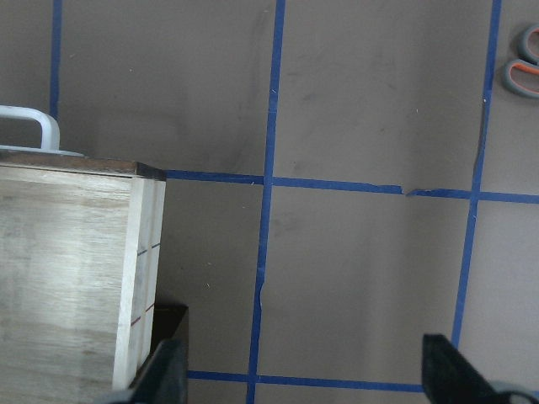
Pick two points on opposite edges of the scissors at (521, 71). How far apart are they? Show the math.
Actual size ~ 6.6 cm
Endpoints: (521, 35), (521, 94)
Apparent size = 94 - 35 = 59 px
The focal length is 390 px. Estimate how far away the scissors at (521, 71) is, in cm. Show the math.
Depth = focal length * actual size / apparent size = 390 * 6.6 / 59 = 43.6 cm
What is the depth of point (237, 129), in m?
0.438
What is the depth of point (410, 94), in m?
0.435
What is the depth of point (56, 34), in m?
0.426
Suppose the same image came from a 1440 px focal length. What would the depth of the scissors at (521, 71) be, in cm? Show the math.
Depth = focal length * actual size / apparent size = 1440 * 6.6 / 59 = 161.1 cm
